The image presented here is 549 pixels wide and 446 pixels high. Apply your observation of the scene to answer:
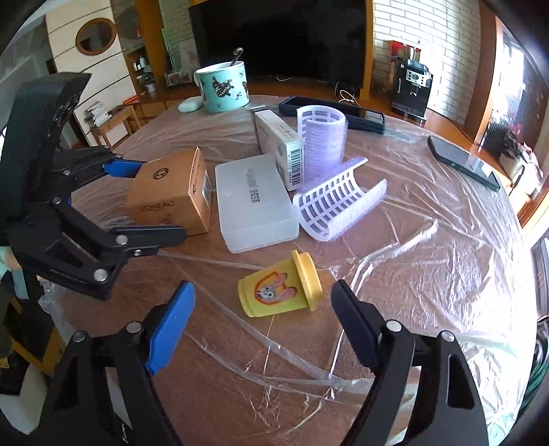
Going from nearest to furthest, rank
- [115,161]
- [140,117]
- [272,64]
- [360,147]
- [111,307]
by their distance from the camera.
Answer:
[111,307] → [115,161] → [360,147] → [272,64] → [140,117]

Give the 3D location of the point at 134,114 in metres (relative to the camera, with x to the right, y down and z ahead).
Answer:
(-1.472, -1.321, 1.795)

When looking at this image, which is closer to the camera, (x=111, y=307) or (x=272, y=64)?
(x=111, y=307)

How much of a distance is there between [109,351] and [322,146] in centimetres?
17.1

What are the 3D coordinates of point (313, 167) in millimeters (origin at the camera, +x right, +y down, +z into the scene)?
(38, -49, 157)

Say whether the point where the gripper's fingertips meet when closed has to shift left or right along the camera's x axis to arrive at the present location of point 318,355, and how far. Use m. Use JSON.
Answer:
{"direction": "right", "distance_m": 0.031}

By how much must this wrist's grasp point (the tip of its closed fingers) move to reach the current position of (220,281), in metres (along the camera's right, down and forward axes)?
(-0.031, -0.002, 0.013)

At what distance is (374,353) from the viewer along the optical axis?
0.199 ft

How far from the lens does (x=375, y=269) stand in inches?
5.27

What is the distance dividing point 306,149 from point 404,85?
120.4 centimetres

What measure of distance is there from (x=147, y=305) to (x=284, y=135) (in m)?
0.168

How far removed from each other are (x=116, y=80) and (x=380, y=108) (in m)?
2.754

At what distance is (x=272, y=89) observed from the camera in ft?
3.837

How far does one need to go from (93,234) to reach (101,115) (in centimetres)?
247.7

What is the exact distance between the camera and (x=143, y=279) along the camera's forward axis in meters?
0.147

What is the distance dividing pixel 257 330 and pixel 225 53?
1.711 meters

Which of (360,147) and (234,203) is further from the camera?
(360,147)

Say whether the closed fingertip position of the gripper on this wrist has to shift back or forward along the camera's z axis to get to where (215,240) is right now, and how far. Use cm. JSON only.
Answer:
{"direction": "forward", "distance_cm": 3.3}

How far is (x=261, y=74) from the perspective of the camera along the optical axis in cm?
120.9

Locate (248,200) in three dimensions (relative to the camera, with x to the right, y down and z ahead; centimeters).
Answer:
(-1.1, -2.2, 15.0)

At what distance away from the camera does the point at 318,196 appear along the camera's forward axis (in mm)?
136

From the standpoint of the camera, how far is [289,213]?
0.458 feet

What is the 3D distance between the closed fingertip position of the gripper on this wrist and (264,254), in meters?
0.029

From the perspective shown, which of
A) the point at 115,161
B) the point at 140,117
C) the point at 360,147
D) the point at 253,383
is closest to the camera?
the point at 253,383

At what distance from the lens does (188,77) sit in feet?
4.872

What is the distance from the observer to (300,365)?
10.5 cm
